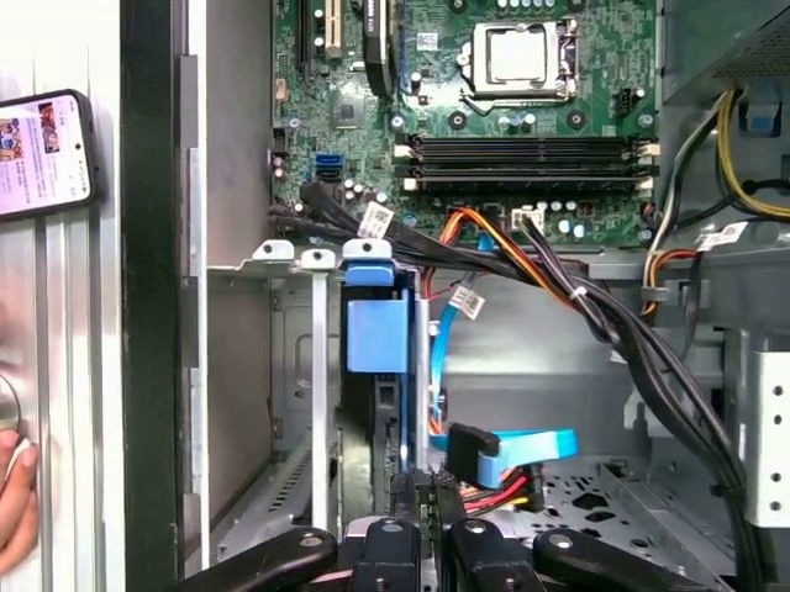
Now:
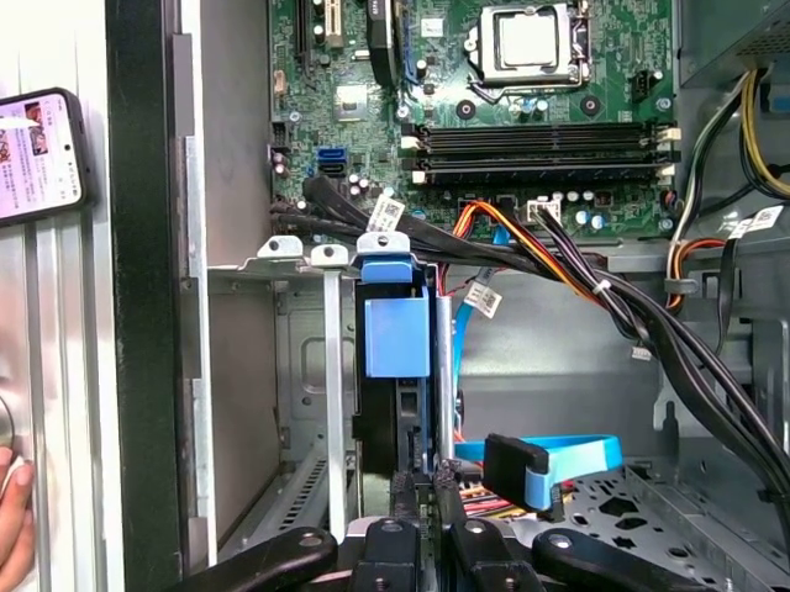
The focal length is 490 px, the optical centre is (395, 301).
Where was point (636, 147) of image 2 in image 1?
[618, 160]
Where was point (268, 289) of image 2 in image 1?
[265, 286]
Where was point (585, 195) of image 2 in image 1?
[568, 205]
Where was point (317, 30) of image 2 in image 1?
[318, 41]
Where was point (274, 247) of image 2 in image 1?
[268, 250]
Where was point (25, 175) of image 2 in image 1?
[37, 172]
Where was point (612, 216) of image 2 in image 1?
[594, 226]
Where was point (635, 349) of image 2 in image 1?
[612, 353]
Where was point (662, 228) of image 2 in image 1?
[641, 238]
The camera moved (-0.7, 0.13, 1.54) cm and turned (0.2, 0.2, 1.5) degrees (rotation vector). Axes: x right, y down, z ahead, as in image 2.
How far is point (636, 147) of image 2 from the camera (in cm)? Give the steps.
Match in image 1: (618, 160)
Lens distortion: small
With the camera's turn undone = (618, 160) rotated by (-0.2, -0.2, -1.5) degrees = (612, 156)
Shift in x = 612 - 636 = -24 px
Pixels from centre = 612 - 395 = 217 px
Depth = (focal length * move right - pixels from centre * move ahead) / shift = (490 * (-0.7) - 217 * 1.54) / (-24) = (-343 - 334.18) / (-24) = -677.18 / (-24) = 28.2 cm
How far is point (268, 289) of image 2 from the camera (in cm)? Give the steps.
Match in image 1: (265, 286)
Lens distortion: small
With the camera's turn undone = (265, 286) rotated by (-0.2, -0.2, -1.5) degrees = (263, 291)
Shift in x = 263 - 268 = -5 px, too small to triangulate
Depth by eye ≈ 30.3 cm
